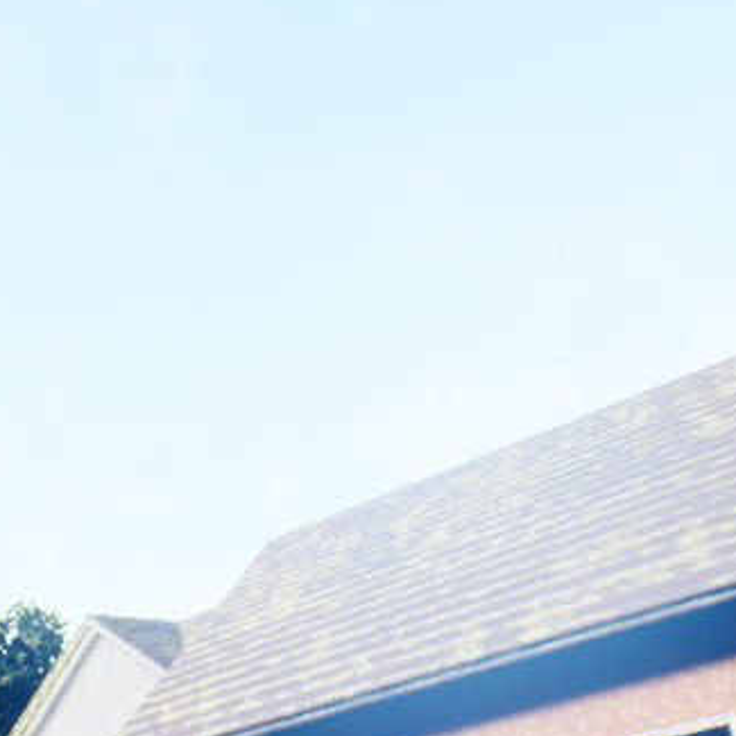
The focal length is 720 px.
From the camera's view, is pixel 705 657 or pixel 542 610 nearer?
pixel 705 657

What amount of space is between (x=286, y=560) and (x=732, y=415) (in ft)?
29.6

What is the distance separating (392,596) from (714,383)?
677 centimetres

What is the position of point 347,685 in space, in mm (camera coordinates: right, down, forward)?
(-237, 4185, 9058)

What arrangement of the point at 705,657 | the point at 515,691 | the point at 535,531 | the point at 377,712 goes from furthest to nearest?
the point at 535,531 > the point at 377,712 > the point at 515,691 > the point at 705,657

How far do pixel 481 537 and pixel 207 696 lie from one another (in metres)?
4.85

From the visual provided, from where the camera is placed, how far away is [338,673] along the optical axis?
9.45 metres

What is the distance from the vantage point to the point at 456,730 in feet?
27.1

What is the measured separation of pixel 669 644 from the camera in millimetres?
7482

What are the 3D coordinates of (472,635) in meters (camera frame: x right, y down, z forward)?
(1.32, 3.41, 8.70)

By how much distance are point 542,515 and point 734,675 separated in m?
4.10

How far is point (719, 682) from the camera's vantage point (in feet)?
23.4

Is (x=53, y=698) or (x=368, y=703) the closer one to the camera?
(x=368, y=703)

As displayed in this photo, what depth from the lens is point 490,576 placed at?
32.5 ft

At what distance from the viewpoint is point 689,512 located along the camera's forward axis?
29.0 feet

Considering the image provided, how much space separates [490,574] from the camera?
9.96m

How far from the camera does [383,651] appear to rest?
9.42 metres

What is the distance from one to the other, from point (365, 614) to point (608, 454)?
4815 millimetres

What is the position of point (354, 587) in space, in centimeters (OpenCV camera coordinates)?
(-19, 380, 1189)

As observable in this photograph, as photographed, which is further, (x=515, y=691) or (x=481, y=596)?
(x=481, y=596)

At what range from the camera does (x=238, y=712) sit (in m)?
9.82

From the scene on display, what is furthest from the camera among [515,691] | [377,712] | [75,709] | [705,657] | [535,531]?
[75,709]

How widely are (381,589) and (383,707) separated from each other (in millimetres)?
2570
